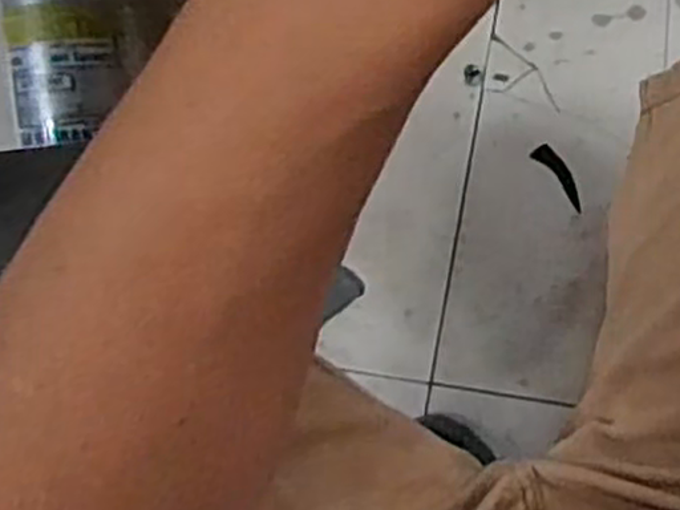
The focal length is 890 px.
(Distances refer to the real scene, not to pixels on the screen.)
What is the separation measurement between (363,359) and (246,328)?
52.2cm

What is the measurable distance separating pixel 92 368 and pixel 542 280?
0.531 m

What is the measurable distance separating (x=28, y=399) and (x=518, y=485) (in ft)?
0.909

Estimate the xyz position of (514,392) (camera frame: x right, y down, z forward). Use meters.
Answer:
(0.141, 0.109, 0.705)

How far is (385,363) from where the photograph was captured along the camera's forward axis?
2.343ft

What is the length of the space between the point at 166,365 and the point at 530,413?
1.819 ft

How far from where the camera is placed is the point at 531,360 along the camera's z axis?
69.8cm

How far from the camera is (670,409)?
1.299 feet

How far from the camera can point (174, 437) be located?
202 millimetres

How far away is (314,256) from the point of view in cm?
19.9

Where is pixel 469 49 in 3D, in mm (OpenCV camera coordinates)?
(98, -154, 657)

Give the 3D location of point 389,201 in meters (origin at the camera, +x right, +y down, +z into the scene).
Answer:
(0.041, -0.041, 0.690)

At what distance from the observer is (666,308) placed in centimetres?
39.0

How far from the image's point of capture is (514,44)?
65.4 centimetres

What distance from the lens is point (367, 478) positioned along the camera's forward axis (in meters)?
0.432

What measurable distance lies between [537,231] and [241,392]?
1.648 feet

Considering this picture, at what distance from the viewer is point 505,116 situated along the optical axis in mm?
664

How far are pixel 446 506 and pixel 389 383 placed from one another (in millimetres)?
285
